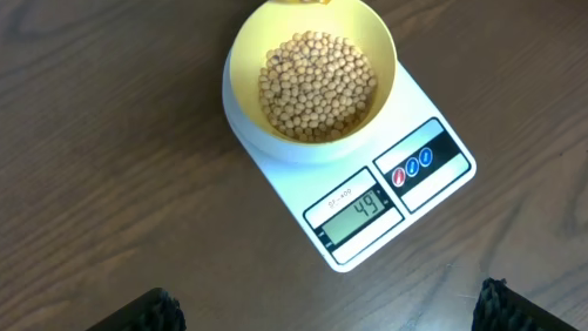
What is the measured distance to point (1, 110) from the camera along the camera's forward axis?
38.7 cm

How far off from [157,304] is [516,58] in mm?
371

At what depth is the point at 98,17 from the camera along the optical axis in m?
0.395

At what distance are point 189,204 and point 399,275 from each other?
19.4 centimetres

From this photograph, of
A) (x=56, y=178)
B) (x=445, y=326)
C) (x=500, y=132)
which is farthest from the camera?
(x=56, y=178)

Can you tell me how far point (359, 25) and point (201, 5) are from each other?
176mm

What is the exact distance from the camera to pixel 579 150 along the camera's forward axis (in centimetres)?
31.8

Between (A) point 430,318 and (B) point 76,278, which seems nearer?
(A) point 430,318

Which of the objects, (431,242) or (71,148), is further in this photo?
(71,148)

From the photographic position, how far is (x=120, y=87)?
37.8 cm

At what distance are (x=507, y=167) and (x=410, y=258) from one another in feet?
0.392

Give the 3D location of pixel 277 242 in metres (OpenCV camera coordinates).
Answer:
(-0.014, 0.067, 0.334)

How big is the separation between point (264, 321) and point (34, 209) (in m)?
0.233

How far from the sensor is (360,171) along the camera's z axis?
1.033 ft

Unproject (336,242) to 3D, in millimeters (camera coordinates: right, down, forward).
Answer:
(35, 63, 310)

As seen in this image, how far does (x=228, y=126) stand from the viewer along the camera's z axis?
359 mm

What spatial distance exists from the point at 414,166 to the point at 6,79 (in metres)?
0.396

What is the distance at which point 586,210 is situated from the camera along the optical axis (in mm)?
308

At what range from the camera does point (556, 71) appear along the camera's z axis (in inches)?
13.11

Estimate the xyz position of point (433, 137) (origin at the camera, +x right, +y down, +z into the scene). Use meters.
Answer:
(0.118, -0.023, 0.314)

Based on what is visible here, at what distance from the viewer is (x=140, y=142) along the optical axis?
365 millimetres

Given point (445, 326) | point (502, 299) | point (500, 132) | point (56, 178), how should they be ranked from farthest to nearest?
1. point (56, 178)
2. point (500, 132)
3. point (445, 326)
4. point (502, 299)

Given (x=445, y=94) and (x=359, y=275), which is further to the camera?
(x=445, y=94)
